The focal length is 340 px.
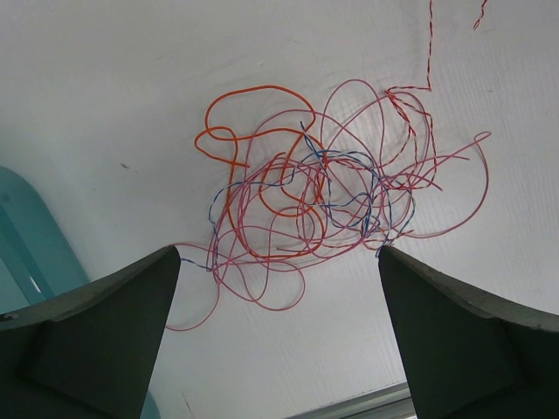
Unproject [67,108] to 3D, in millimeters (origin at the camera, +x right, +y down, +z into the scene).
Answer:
(-155, -86, 269)

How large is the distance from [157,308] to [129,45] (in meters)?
0.22

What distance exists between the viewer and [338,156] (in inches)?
10.63

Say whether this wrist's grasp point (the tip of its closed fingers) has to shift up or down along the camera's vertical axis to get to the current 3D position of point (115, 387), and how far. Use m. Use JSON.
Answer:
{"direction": "down", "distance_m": 0.030}

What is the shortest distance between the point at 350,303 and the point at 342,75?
188mm

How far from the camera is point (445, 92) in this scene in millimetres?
256

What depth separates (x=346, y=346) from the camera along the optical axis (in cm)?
31.1

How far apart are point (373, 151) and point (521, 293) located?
7.27 inches

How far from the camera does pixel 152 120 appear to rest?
269 mm

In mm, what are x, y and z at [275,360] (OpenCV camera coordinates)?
(7, 129, 317)

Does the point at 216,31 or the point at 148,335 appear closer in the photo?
the point at 148,335

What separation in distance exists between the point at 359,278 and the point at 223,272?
0.12 m

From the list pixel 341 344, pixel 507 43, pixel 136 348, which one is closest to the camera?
pixel 136 348

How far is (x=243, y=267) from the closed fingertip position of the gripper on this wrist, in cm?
15.0

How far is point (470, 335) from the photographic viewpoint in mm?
77

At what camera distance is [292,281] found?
0.30m

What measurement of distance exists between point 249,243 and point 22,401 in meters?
0.23

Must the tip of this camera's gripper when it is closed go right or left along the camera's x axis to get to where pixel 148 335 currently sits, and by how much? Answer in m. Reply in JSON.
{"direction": "left", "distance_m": 0.039}

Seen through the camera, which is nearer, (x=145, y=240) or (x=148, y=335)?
(x=148, y=335)

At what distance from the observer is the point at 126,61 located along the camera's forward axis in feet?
0.85

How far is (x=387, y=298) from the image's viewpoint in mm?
140

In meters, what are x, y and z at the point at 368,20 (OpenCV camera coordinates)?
(0.073, -0.145, 0.246)

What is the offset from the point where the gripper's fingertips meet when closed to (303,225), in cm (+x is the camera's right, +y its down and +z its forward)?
(3.0, -1.2, 13.5)

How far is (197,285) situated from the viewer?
30.1 cm

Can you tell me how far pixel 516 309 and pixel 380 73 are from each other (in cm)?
22.0

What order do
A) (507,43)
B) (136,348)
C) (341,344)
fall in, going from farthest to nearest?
(341,344)
(507,43)
(136,348)
